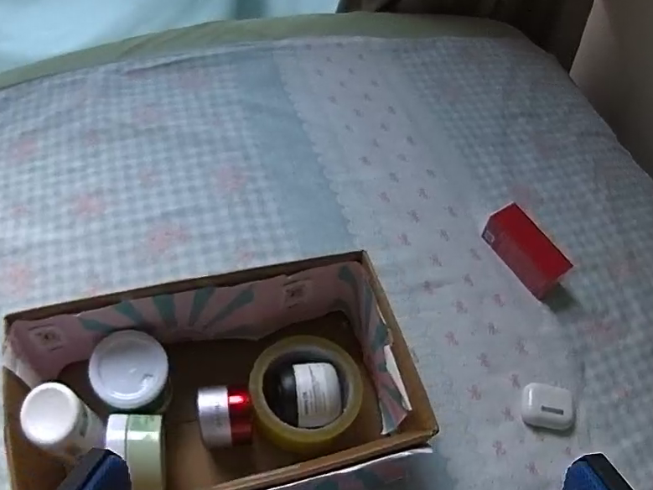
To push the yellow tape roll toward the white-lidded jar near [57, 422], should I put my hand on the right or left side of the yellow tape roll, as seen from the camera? Right.
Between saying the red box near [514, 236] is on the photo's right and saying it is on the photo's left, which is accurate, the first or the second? The first.
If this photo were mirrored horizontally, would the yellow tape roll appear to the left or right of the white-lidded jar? Left.
